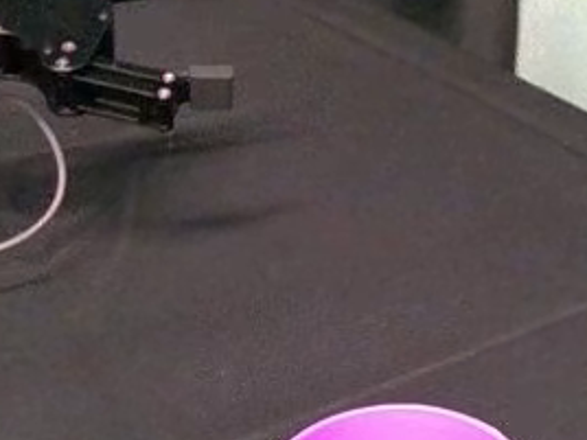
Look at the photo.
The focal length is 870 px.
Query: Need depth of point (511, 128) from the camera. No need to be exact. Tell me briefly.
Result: 21 in.
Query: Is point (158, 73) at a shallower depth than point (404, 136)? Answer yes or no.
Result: yes
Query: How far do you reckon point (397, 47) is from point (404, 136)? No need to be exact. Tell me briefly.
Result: roughly 6 in
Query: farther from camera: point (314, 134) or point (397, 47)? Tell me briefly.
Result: Probably point (397, 47).
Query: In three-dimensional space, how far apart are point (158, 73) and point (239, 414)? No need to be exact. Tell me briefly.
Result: Approximately 6 in.
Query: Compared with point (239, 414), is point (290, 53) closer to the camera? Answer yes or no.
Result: no
